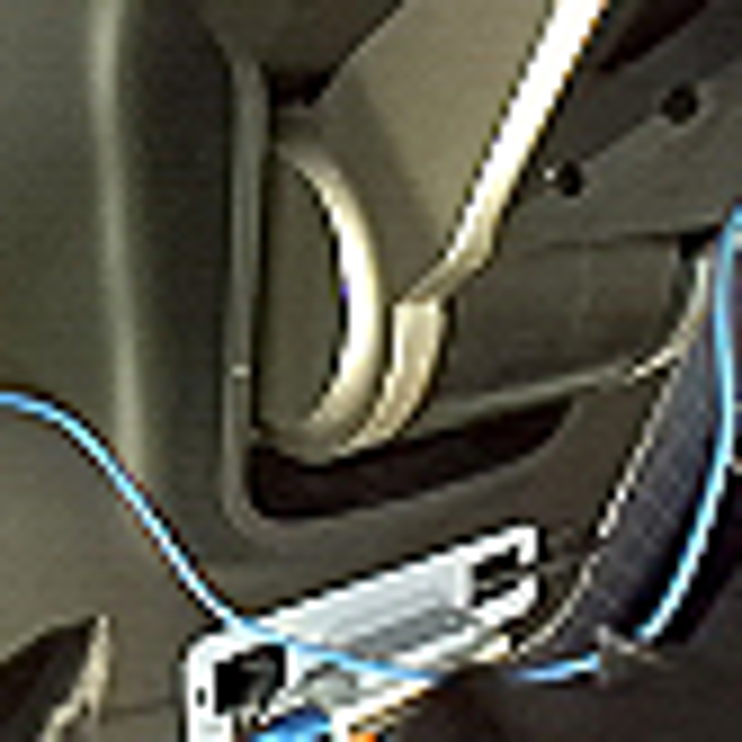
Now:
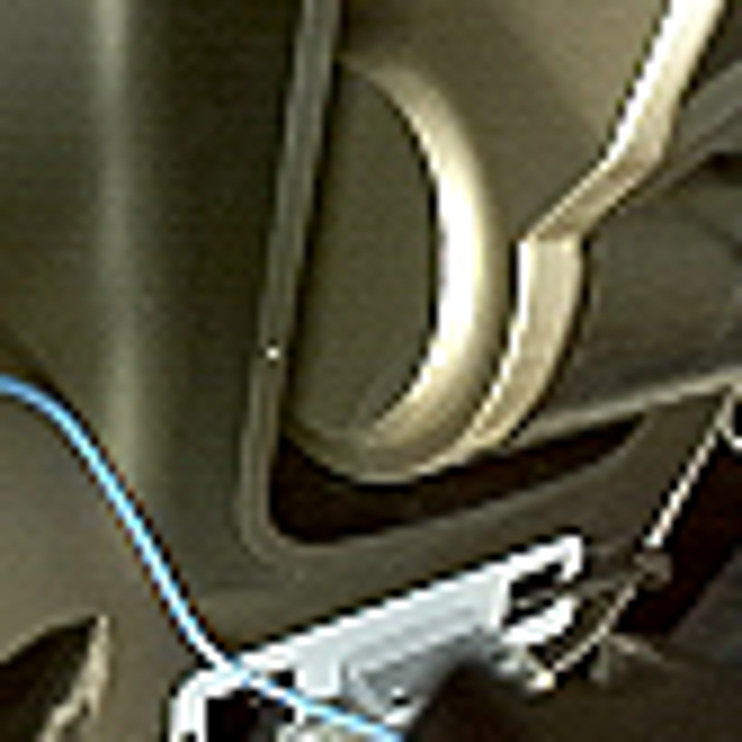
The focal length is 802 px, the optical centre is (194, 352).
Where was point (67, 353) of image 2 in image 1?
[77, 375]
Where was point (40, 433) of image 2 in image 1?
[57, 440]
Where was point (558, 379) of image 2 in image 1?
[445, 372]
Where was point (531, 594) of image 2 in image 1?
[495, 576]
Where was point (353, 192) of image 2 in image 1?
[286, 242]
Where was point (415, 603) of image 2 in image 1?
[383, 585]
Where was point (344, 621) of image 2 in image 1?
[326, 596]
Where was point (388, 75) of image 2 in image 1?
[304, 157]
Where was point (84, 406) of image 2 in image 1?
[93, 415]
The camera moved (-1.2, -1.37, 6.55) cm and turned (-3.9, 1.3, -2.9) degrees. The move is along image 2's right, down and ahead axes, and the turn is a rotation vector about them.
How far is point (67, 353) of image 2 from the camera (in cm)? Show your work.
In image 1: (77, 375)
Lens distortion: small
Without the rotation = (77, 375) rotated by (3.9, -1.3, 2.9) degrees = (59, 314)
Parallax in y = 314 − 353 = -39 px
Pixels from centre = 314 − 352 = -38 px
Depth = (focal length × move down − pixels from centre × move ahead) / parallax = (802 × (-1.37) − (-38) × 6.55) / (-39) = (-1098.74 − (-248.9)) / (-39) = -849.84 / (-39) = 21.8 cm
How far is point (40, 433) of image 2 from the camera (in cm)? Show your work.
In image 1: (57, 440)
Lens distortion: small
Without the rotation = (57, 440) rotated by (3.9, -1.3, 2.9) degrees = (36, 378)
Parallax in y = 378 − 433 = -55 px
Pixels from centre = 378 − 352 = 26 px
Depth = (focal length × move down − pixels from centre × move ahead) / parallax = (802 × (-1.37) − 26 × 6.55) / (-55) = (-1098.74 − 170.3) / (-55) = -1269.04 / (-55) = 23.1 cm
